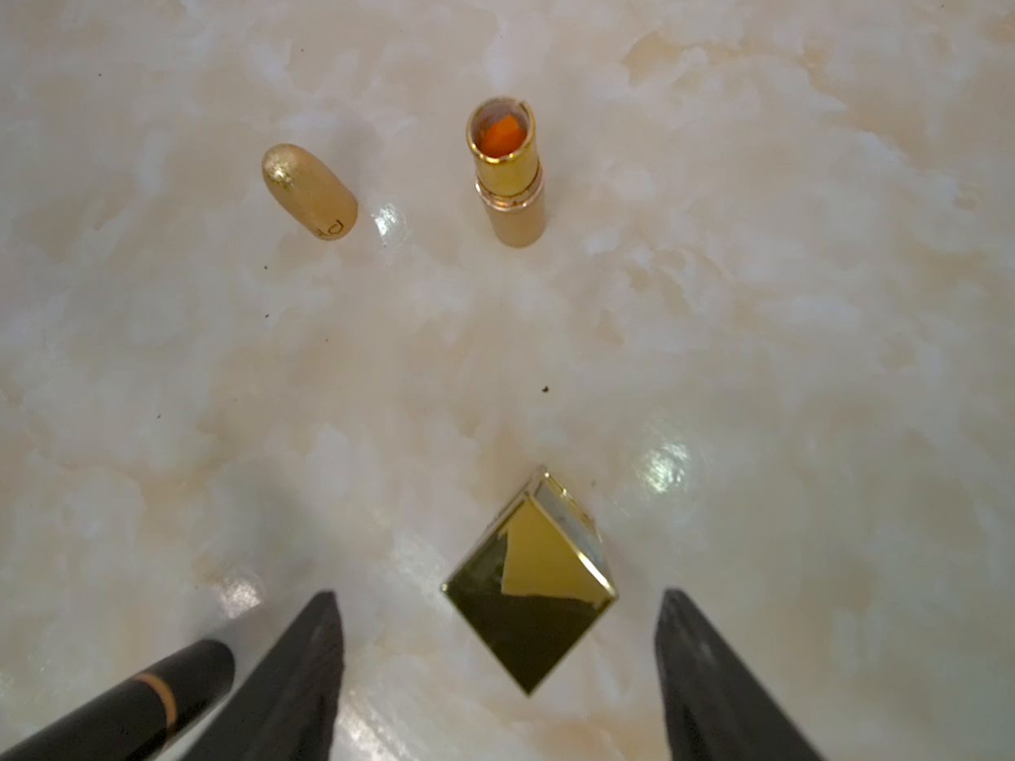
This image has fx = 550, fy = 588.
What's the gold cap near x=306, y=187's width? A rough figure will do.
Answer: about 2 cm
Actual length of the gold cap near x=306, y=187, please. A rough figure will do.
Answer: about 4 cm
